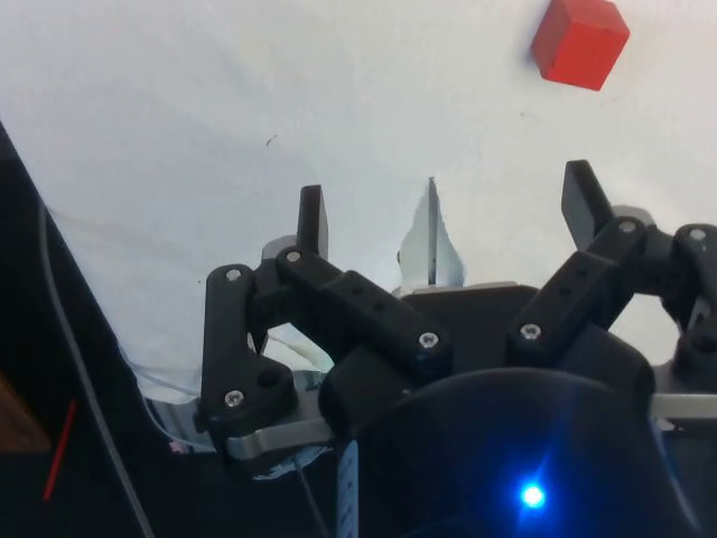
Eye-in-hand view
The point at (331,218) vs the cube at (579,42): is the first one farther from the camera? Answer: yes
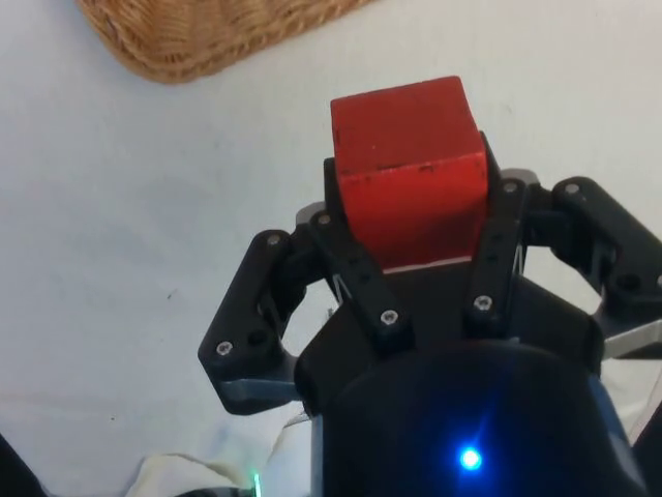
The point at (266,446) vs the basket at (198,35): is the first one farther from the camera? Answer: yes
